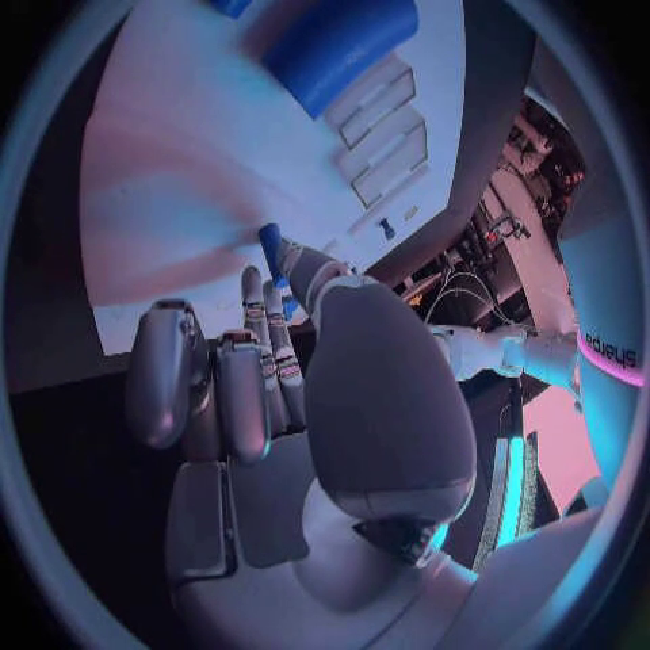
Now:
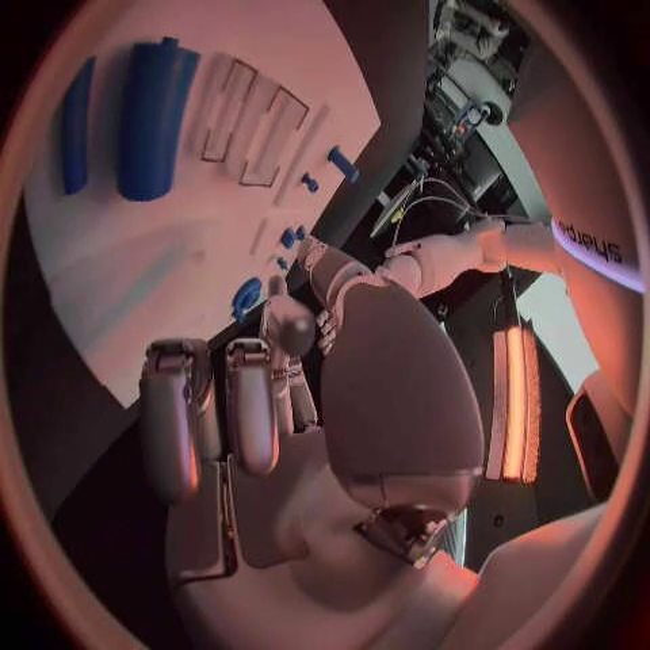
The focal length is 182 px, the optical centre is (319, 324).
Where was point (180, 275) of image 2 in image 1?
[241, 241]
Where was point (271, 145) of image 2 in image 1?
[387, 169]
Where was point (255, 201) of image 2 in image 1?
[340, 215]
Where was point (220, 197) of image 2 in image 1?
[320, 185]
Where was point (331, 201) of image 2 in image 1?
[382, 258]
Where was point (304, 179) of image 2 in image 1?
[383, 222]
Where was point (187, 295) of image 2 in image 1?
[233, 271]
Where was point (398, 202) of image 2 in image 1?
[420, 288]
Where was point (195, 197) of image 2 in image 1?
[304, 164]
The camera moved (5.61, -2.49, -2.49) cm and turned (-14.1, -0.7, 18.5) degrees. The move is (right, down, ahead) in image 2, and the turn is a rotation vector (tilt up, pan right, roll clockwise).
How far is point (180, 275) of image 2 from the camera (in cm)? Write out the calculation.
Match in image 1: (241, 241)
Lens distortion: too large to triangulate
Depth ≈ 14.9 cm
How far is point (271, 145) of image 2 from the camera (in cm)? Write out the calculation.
Match in image 1: (387, 169)
Lens distortion: too large to triangulate
Depth ≈ 11.7 cm
